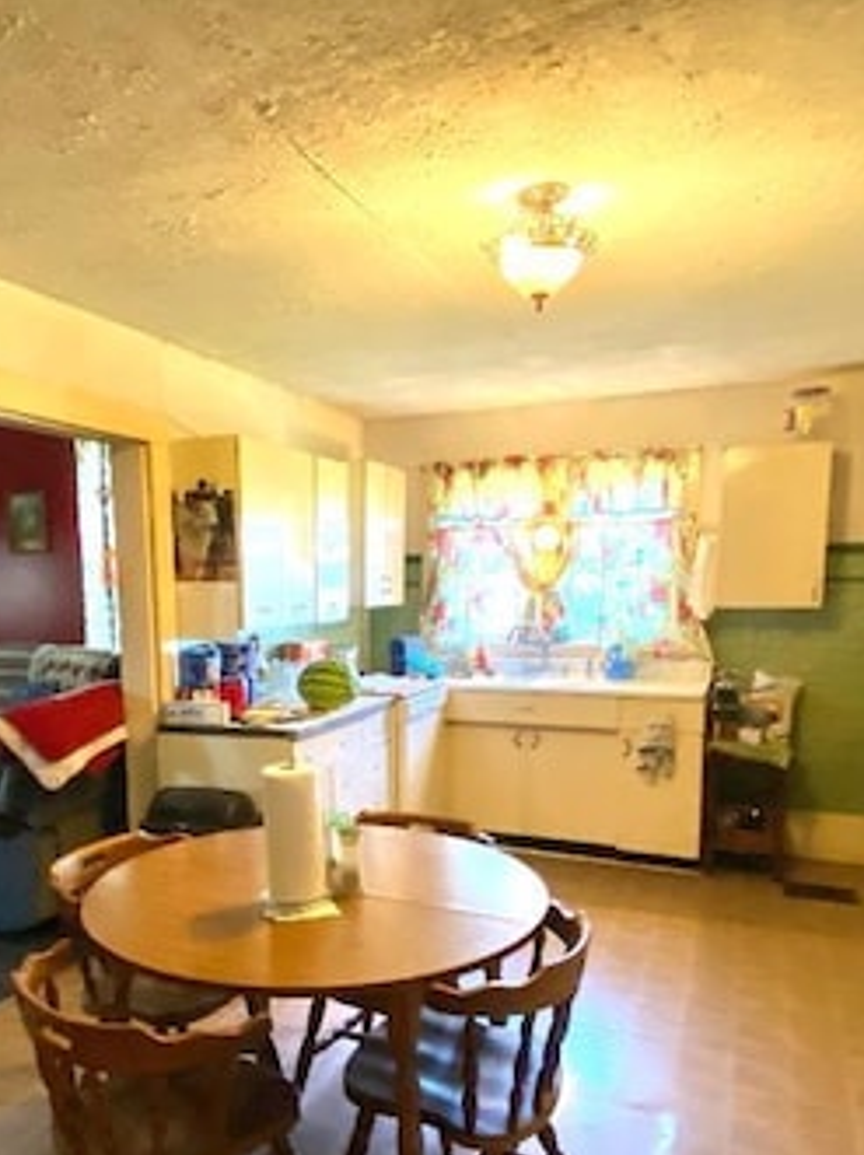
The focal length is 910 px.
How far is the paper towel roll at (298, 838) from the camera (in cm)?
184.6
